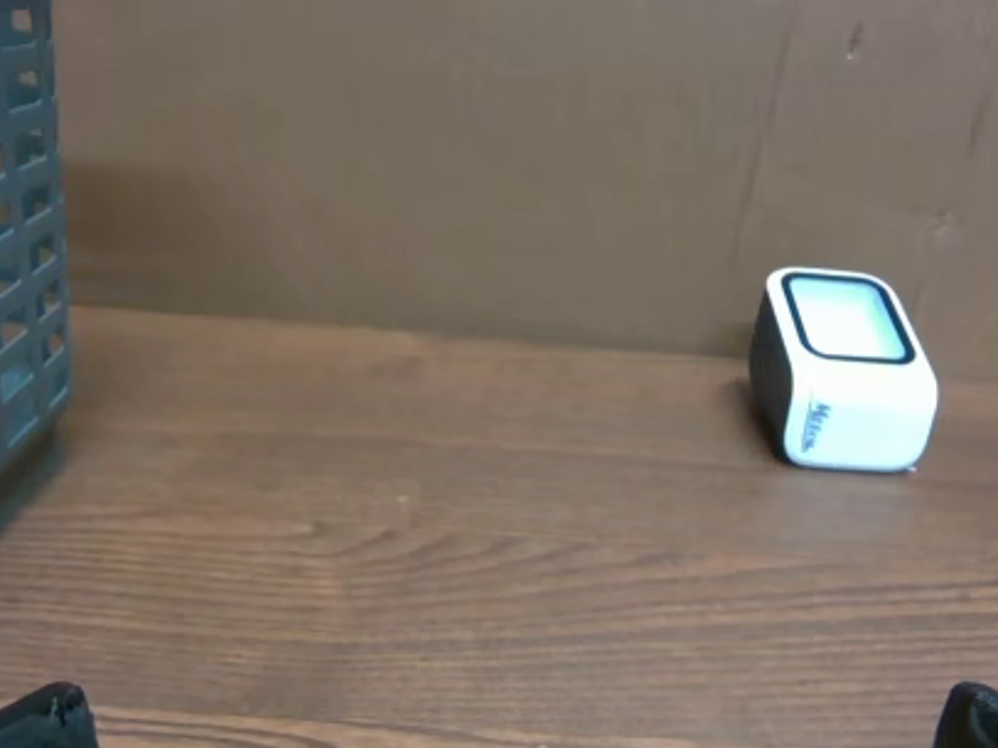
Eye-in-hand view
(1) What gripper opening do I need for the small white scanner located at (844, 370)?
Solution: 10.9 centimetres
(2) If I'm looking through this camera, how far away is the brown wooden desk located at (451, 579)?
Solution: 37.0 centimetres
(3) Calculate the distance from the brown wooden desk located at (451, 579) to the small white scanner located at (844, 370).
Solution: 26.6 centimetres
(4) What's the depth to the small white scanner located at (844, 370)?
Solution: 46.7 centimetres
